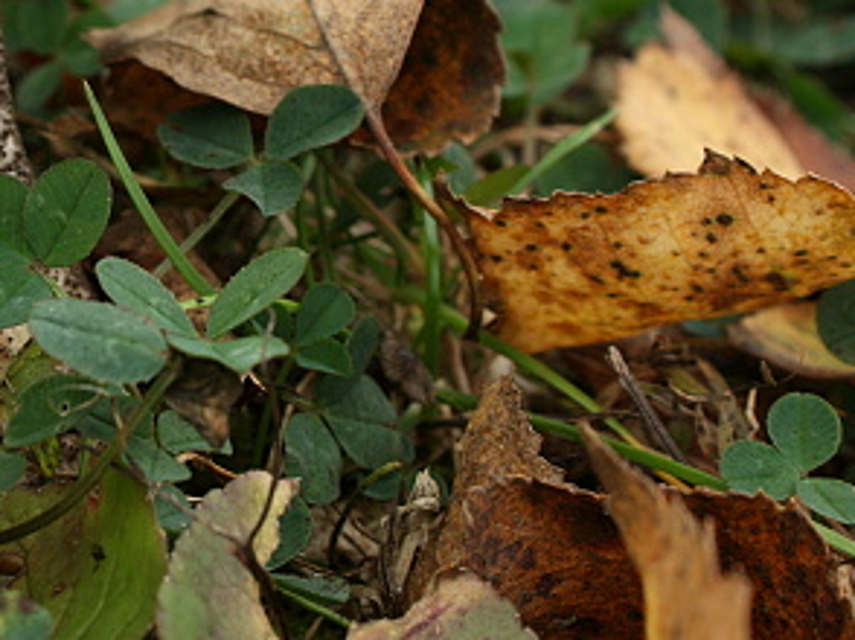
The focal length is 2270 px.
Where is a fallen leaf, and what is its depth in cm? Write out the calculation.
Location: (341, 48)
Endpoints: (91, 42), (501, 62)
Span in pixels = √((501 − 91)² + (62 − 42)²) = 410 px
Actual span ≈ 6.0 cm
Depth = focal length × actual span ÷ span in pixels = 2270 × 6.0 ÷ 410 = 33.2 cm
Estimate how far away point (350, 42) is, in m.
0.323
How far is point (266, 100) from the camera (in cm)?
32.2
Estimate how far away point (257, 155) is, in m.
0.318
